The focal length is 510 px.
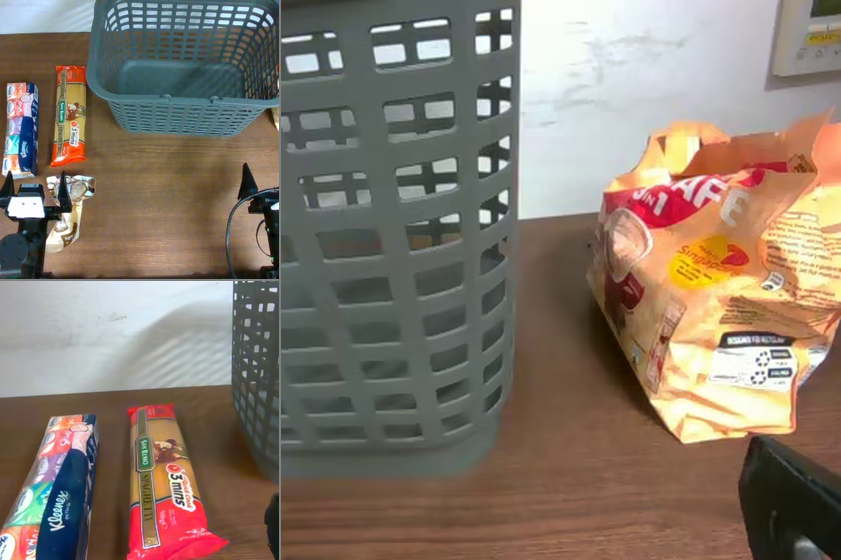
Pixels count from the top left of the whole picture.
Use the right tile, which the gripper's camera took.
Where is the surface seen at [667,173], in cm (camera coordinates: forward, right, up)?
(38.2, 7.5, 7.7)

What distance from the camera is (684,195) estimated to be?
32.6cm

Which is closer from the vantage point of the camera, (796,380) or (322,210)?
(322,210)

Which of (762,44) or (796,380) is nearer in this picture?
(796,380)

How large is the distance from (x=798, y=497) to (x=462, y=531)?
0.730ft

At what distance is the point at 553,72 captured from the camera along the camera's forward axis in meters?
0.55

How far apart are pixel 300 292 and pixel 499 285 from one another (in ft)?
0.29

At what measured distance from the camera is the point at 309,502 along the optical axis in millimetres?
268

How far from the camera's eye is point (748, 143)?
0.32m

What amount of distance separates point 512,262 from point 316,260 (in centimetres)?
8.9

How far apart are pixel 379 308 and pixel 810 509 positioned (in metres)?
0.17

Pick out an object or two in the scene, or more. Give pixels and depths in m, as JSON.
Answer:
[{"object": "orange snack bag", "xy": [729, 296], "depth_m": 0.287}]

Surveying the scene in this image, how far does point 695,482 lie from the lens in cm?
29.2

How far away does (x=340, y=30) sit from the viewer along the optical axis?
142 millimetres

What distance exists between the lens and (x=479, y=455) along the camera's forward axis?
0.30 metres

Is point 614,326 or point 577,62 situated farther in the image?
point 577,62

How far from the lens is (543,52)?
53.5cm

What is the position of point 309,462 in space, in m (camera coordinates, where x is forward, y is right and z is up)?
(0.271, -0.144, -0.105)
